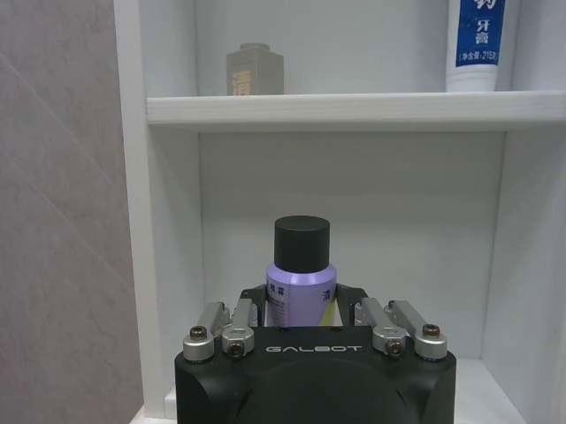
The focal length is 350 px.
Question: Which object, the purple bottle near (302, 281) or the blue-and-white tube near (477, 43), has more distance to the camera?
Answer: the blue-and-white tube

Question: What distance separates the blue-and-white tube near (477, 43) from the purple bottle near (302, 281)? Roughly is fine.
Answer: ~0.20 m

Question: Tell me which of the point at (401, 215) and the small beige jar near (255, 68) sits nearer to the lens.
Answer: the small beige jar near (255, 68)

Question: Checking: how far is the point at (283, 265) from my camera right now? Roughly is fine.
Answer: ~0.20 m

Question: please estimate depth for the point at (323, 172)
Roughly is fine.
Answer: ~0.32 m

